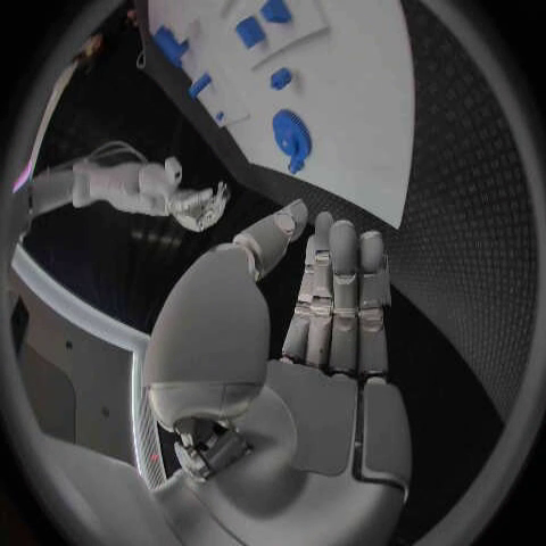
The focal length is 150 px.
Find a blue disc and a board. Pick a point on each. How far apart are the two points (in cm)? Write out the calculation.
Blue disc: pixel (291, 135), depth ~ 15.8 cm
Board: pixel (364, 126), depth ~ 9.6 cm
Gap in the image plane ~ 6.6 cm
Depth gap = 15.8 - 9.6 = 6.2 cm
Distance = sqrt(gap in the image plane**2 + depth gap**2) = sqrt(6.6**2 + 6.2**2) = 9.1 cm
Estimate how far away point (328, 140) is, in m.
0.140
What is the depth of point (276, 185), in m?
0.384
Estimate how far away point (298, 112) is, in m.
0.136
